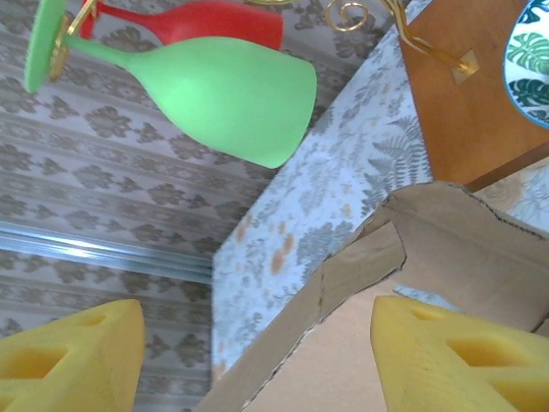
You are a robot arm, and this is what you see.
the leaf-patterned cup left/right from fingers = Right 19.5 centimeters
the leaf-patterned cup vertical offset from gripper line, tool frame = Up 2.9 centimeters
sensor-to-leaf-patterned cup distance = 26.6 centimeters
